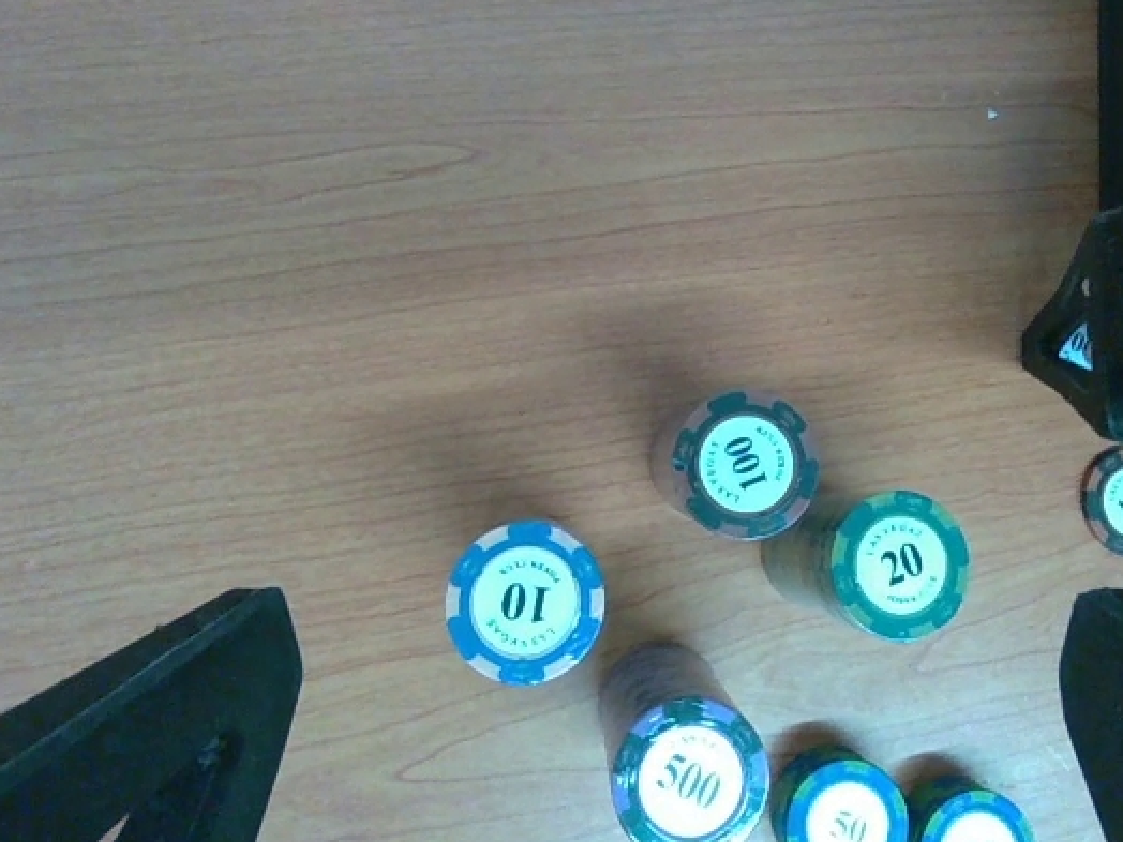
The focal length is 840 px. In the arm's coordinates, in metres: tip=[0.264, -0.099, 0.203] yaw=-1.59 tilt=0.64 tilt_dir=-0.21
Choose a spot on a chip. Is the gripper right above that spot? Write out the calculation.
Chip: at (526, 590)
Where the gripper would land: (600, 548)
Offset right in the picture ~ -0.022 m
Offset up in the picture ~ -0.006 m
Picture right, in the arm's axes = (cos(yaw), sin(yaw)) = (cos(-1.59), sin(-1.59)) = (-0.019, -1.000)
Picture up, in the arm's axes = (-sin(yaw), cos(yaw)) = (1.000, -0.019)
Move = offset right * picture right + offset up * picture up = -0.022 * (-0.019, -1.000) + (-0.006) * (1.000, -0.019) = (-0.006, 0.022) m
Goal = tip + move = (0.264, -0.099) + (-0.006, 0.022) = (0.258, -0.077) m
Length of the move = sqrt((-0.006)**2 + 0.022**2) = 0.023 m
Lined up (within 0.02 m)? 0.023 >= 0.02, so no
